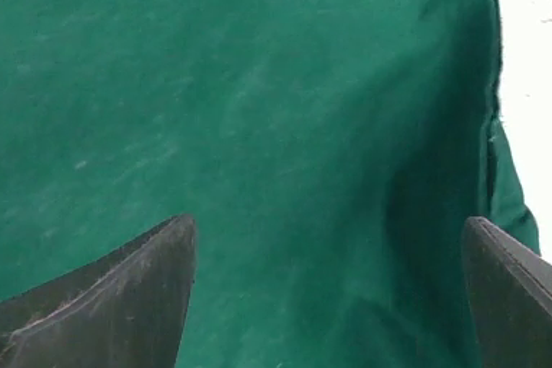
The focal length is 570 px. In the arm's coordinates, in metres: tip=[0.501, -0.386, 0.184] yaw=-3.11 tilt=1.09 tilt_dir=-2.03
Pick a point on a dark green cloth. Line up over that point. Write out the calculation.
Dark green cloth: at (251, 45)
Going straight down, the gripper lands at: (168, 209)
Gap right in the picture ~ 0.035 m
Gap up in the picture ~ 0.070 m
Picture right, in the arm's axes = (cos(yaw), sin(yaw)) = (cos(-3.11), sin(-3.11)) = (-1.000, -0.032)
Picture up, in the arm's axes = (-sin(yaw), cos(yaw)) = (0.032, -1.000)
Move = gap right * picture right + gap up * picture up = 0.035 * (-1.000, -0.032) + 0.070 * (0.032, -1.000) = (-0.033, -0.071) m
Target = tip + move = (0.501, -0.386) + (-0.033, -0.071) = (0.468, -0.457) m
Length of the move = sqrt((-0.033)**2 + (-0.071)**2) = 0.078 m
Lined up before moving (within 0.02 m)? 0.078 >= 0.02, so no
